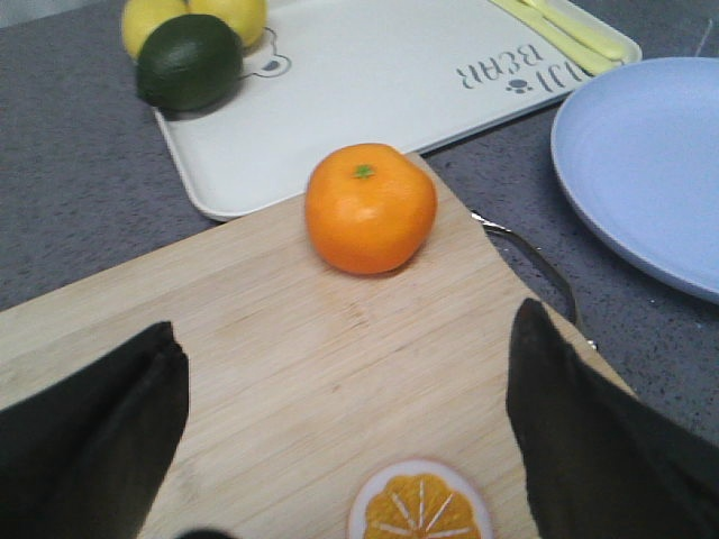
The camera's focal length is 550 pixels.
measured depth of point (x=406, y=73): 18 inches
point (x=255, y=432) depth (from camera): 10 inches
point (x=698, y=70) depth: 16 inches
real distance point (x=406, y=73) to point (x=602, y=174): 7 inches
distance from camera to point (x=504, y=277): 12 inches
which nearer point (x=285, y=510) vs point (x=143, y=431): point (x=143, y=431)
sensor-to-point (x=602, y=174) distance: 15 inches
